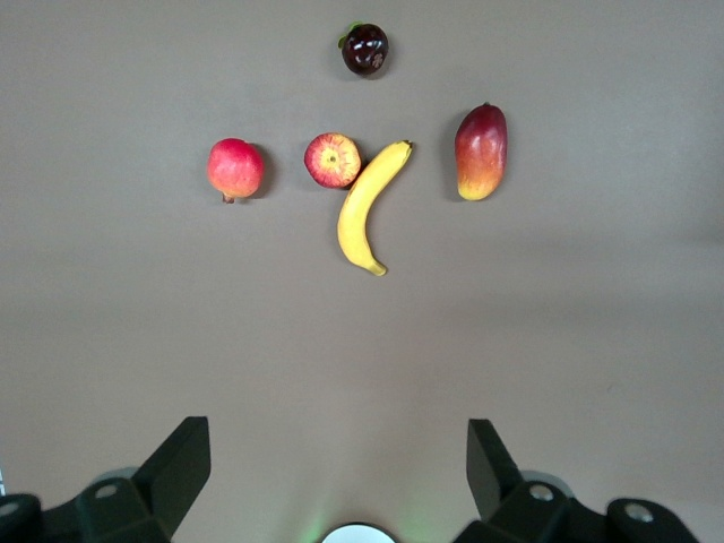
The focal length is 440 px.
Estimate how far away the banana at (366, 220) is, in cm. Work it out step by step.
True size ≈ 16.5 cm
Edges: (357, 266), (382, 149)
Size in the image = √((382 − 357)² + (266 − 149)²) = 120 px
Depth = focal length × true size ÷ size in the image = 440 × 16.5 ÷ 120 = 60.5 cm
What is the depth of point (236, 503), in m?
0.755
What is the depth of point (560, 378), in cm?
66.2
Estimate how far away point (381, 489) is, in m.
0.725
